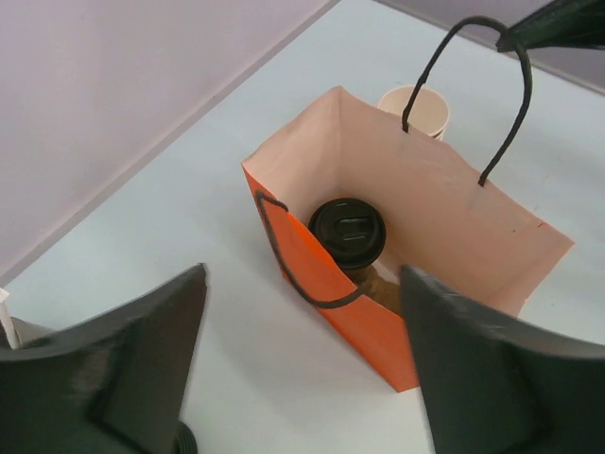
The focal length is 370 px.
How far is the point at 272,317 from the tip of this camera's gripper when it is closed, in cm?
36.0

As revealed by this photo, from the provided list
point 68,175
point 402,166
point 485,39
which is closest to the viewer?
point 402,166

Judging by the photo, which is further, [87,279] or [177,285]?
[87,279]

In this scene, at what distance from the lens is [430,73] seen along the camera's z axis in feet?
2.205

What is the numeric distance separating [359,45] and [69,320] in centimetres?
68.5

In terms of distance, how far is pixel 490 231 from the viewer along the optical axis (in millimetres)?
298

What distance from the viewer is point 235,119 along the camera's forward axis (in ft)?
2.150

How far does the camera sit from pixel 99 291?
1.733ft

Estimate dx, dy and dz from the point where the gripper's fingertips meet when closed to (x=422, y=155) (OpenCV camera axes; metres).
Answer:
(0.100, -0.080, 0.161)

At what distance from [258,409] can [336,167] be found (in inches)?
11.86

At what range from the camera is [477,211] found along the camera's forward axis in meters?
0.298

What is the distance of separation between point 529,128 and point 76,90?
68.9 centimetres

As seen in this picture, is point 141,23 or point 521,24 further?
point 141,23

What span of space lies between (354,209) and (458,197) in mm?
136

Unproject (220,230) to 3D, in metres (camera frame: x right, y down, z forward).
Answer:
(-0.128, 0.001, 0.558)

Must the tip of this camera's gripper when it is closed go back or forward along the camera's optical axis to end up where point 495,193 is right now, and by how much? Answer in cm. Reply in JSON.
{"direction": "forward", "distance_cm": 12.7}

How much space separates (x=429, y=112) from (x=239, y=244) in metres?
0.321

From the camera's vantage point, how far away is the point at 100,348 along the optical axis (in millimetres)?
74

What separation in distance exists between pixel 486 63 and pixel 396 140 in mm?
488

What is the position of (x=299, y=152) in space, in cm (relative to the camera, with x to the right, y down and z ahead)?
(-0.6, -7.6, 36.5)

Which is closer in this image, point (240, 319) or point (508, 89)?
point (240, 319)

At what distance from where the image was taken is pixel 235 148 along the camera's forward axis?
0.627m

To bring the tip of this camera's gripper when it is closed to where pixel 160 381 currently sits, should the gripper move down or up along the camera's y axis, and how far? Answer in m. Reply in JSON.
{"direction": "down", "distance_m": 0.025}

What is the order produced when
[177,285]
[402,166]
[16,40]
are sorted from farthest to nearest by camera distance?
[16,40], [402,166], [177,285]

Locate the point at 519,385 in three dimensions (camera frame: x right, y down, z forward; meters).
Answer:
(0.039, 0.028, 0.066)

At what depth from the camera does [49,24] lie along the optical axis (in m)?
0.432

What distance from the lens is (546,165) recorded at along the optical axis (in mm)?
568
